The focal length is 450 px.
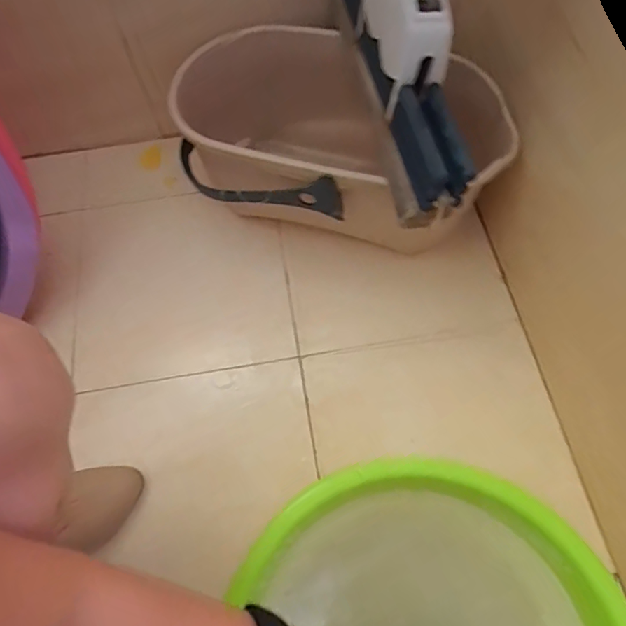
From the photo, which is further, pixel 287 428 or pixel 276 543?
pixel 287 428

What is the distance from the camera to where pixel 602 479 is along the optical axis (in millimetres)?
512

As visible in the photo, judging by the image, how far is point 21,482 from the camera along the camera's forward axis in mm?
224

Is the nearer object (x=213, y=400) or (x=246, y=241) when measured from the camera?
(x=213, y=400)

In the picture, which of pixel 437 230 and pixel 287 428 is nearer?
pixel 287 428

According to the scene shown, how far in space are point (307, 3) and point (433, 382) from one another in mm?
605

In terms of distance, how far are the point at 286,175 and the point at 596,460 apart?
483 mm

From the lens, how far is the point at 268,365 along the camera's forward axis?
1.968 feet

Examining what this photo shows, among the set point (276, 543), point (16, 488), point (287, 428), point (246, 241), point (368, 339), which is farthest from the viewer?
point (246, 241)

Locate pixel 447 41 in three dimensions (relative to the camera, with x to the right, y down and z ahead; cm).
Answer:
(12.7, -25.7, 42.9)

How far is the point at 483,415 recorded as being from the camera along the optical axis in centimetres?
56.7

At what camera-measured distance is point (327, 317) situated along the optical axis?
0.631m

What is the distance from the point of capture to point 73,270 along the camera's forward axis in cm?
67.6

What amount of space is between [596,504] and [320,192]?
473 millimetres

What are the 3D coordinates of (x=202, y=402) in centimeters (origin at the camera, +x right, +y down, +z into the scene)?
(-14.2, 11.5, 58.5)

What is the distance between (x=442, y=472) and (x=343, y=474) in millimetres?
93

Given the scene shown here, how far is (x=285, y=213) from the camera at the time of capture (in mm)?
677

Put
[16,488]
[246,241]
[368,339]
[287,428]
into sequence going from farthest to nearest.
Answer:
[246,241], [368,339], [287,428], [16,488]

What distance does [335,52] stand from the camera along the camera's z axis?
0.614 metres

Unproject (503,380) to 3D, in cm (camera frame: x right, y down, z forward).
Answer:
(24.3, 8.6, 57.9)

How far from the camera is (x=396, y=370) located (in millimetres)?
596

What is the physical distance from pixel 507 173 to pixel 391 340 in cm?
25.8

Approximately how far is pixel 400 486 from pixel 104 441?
36.0cm
